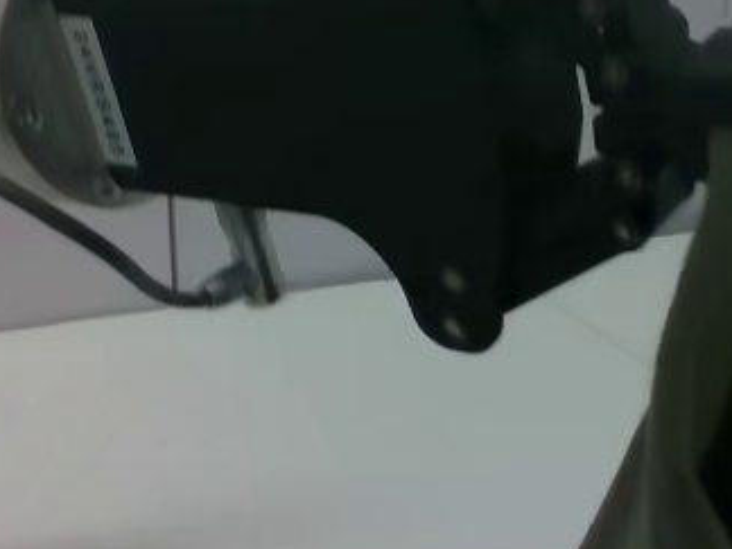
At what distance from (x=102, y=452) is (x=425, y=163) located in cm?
40.6

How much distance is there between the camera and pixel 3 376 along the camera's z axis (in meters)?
0.738

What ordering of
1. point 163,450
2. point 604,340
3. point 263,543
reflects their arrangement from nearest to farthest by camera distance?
point 263,543, point 163,450, point 604,340

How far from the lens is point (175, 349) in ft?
2.532

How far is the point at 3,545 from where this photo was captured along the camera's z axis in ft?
1.887

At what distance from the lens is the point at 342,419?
677 mm

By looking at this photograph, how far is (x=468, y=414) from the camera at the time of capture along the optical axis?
2.225 ft

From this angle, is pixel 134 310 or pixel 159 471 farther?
pixel 134 310

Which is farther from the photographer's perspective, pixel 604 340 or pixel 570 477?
pixel 604 340

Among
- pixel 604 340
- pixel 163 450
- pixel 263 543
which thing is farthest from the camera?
pixel 604 340

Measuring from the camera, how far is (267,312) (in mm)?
819

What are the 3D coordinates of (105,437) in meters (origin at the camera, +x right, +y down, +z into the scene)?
(-0.121, 0.076, 0.667)

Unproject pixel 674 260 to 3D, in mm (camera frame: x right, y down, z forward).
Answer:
(205, -8, 897)

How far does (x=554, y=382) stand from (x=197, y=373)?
187 mm

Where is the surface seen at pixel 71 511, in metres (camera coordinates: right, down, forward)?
(-0.122, 0.099, 0.600)

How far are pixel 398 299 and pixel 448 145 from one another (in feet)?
1.839

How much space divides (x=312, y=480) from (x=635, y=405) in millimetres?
173

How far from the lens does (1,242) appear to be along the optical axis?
79.2cm

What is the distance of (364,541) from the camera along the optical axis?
0.567 m

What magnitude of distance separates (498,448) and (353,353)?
14.1 centimetres

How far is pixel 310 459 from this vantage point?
638 millimetres

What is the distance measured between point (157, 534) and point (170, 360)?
186 mm

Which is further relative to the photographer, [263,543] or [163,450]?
[163,450]
